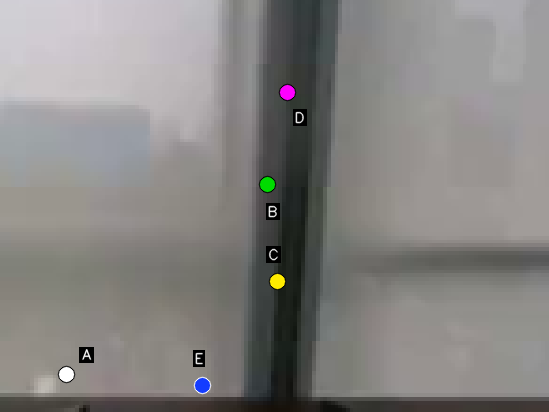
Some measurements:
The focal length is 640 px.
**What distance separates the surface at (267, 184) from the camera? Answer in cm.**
52.9 cm.

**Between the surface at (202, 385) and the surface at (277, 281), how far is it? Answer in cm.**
11.2 cm.

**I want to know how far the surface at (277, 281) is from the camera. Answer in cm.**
54.1 cm.

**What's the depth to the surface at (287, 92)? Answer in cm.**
52.2 cm.

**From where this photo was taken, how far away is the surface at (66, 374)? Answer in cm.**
51.4 cm.

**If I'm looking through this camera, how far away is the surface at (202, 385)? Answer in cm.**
53.8 cm.

